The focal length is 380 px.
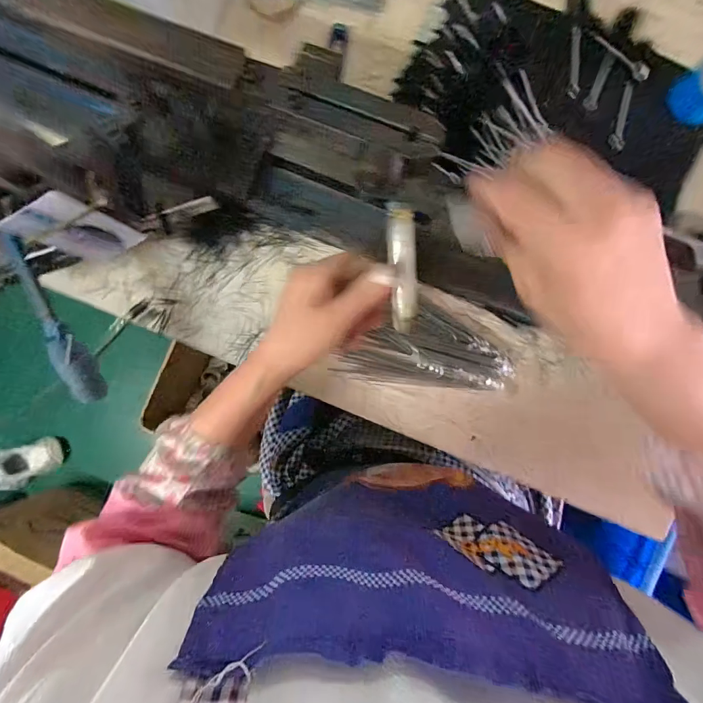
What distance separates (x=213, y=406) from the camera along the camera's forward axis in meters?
0.302

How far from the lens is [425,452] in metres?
0.421

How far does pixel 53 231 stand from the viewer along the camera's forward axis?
0.942ft

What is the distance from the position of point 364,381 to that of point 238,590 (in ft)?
0.785

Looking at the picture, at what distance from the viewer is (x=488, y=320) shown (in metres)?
0.408

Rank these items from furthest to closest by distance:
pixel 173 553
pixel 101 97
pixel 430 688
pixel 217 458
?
pixel 101 97
pixel 217 458
pixel 173 553
pixel 430 688

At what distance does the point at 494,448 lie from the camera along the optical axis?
1.336 feet

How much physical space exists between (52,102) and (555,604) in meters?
0.598

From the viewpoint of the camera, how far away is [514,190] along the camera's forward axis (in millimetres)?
203

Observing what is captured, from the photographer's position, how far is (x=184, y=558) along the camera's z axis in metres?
0.273

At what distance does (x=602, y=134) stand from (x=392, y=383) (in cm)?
34.6

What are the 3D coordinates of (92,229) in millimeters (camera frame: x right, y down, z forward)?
(-209, -98, 303)

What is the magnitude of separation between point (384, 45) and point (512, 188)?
0.325m

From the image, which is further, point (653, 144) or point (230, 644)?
point (653, 144)

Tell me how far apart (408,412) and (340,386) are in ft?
0.258

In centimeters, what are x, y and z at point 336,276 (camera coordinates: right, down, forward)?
(-1.1, -5.5, 27.4)

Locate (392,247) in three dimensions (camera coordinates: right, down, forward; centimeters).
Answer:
(3.0, -7.6, 27.4)

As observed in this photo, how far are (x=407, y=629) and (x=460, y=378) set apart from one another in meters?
0.261

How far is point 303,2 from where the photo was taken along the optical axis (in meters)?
0.411

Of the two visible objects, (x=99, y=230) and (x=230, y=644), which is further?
(x=99, y=230)

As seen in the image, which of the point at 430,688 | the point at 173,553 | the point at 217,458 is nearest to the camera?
the point at 430,688

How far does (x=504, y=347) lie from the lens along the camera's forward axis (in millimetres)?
405

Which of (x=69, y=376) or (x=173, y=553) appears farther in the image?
(x=69, y=376)
